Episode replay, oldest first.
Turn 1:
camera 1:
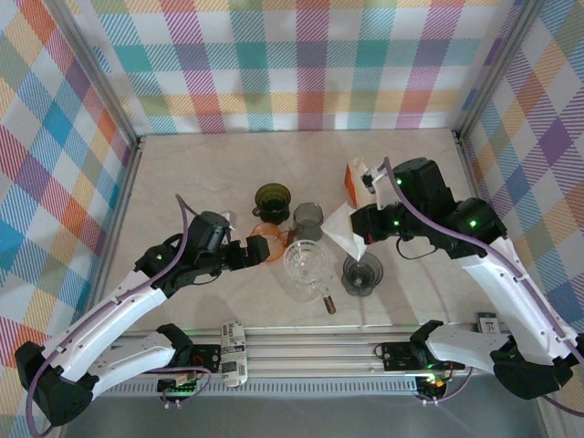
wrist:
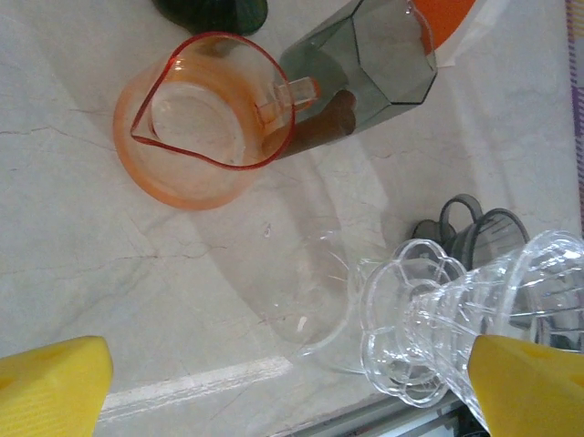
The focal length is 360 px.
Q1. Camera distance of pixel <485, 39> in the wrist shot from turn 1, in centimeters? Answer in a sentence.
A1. Pixel <485, 39> in the wrist shot from turn 1 has a depth from the camera of 47.3cm.

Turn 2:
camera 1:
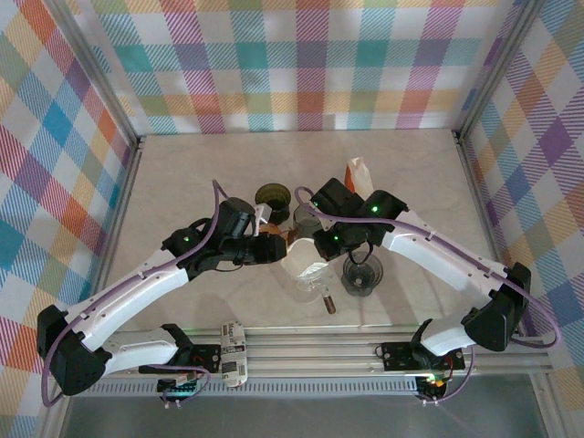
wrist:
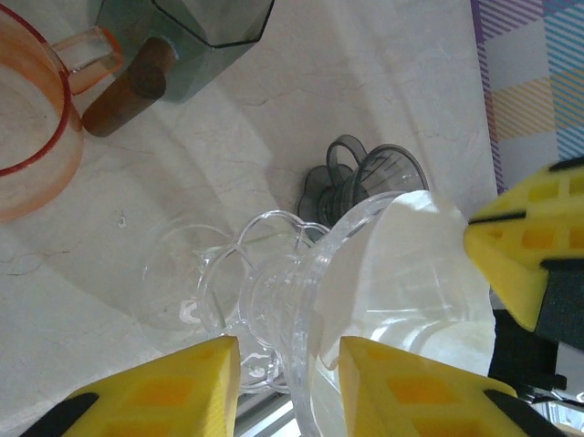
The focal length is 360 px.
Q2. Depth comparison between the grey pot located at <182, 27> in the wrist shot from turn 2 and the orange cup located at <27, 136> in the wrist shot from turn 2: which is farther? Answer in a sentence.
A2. Out of the grey pot located at <182, 27> in the wrist shot from turn 2 and the orange cup located at <27, 136> in the wrist shot from turn 2, the one further from the camera is the orange cup.

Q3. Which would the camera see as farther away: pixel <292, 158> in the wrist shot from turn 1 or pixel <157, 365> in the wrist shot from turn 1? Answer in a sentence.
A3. When pixel <292, 158> in the wrist shot from turn 1 and pixel <157, 365> in the wrist shot from turn 1 are compared by camera distance, the farther is pixel <292, 158> in the wrist shot from turn 1.

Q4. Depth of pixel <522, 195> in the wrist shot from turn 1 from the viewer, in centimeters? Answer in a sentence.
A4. The z-distance from the camera to pixel <522, 195> in the wrist shot from turn 1 is 50.0cm.

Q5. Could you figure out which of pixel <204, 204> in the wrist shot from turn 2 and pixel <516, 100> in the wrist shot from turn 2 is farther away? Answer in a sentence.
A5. Seen from the camera, of pixel <204, 204> in the wrist shot from turn 2 and pixel <516, 100> in the wrist shot from turn 2 the further one is pixel <516, 100> in the wrist shot from turn 2.

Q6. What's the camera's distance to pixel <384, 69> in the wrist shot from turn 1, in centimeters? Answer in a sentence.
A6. From the lens, pixel <384, 69> in the wrist shot from turn 1 is about 23.5cm away.

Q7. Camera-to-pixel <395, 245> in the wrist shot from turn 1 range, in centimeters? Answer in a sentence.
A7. Measured from the camera, pixel <395, 245> in the wrist shot from turn 1 is 36.5cm away.

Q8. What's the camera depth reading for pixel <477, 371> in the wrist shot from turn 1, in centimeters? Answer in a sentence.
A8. Seen from the camera, pixel <477, 371> in the wrist shot from turn 1 lies at a depth of 9.0cm.

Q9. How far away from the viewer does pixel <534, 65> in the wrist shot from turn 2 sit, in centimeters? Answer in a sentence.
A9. The camera sees pixel <534, 65> in the wrist shot from turn 2 at a depth of 57.9cm.

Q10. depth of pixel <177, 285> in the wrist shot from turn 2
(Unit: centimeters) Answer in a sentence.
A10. Relative to the camera, pixel <177, 285> in the wrist shot from turn 2 sits at a depth of 27.1cm.

